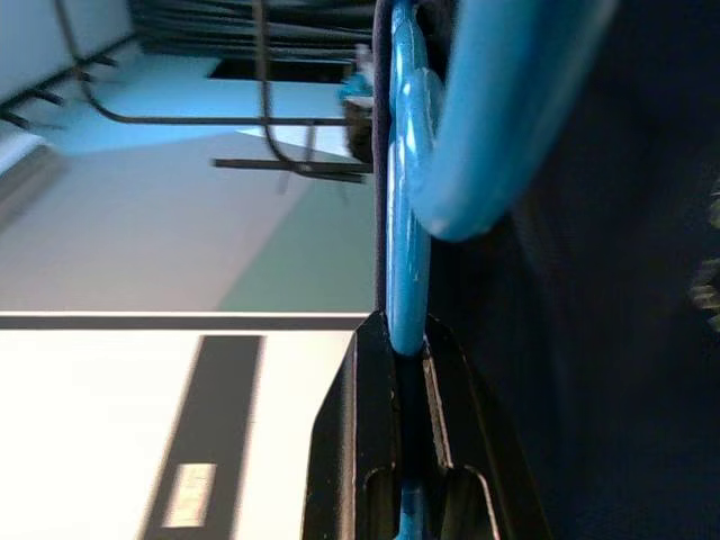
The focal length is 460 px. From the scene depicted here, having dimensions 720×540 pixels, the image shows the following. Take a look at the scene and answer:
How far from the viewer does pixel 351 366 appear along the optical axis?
0.075m

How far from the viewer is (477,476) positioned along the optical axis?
0.202 ft

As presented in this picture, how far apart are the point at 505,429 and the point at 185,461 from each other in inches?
38.92

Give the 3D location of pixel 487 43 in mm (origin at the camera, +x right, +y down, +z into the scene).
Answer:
(15, -25, 53)

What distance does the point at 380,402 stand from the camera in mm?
70

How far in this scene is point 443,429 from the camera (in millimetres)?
67

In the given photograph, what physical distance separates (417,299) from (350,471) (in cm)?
2.9

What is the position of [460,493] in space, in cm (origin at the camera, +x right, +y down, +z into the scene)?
(1.4, 3.3, 6.4)

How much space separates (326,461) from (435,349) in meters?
0.026

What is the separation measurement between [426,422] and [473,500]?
0.51 inches

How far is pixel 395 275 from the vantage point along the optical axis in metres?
0.077

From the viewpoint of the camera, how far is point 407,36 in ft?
0.326

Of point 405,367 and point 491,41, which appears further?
point 405,367

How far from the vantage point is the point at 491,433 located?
0.067 m

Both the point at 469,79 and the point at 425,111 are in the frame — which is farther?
the point at 425,111

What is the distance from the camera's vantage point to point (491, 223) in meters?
0.062

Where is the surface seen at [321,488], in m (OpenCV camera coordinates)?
(-0.006, 0.031, 0.061)

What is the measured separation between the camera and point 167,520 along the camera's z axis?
0.844 meters

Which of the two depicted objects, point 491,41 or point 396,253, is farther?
point 396,253

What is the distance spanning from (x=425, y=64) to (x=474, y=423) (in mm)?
70
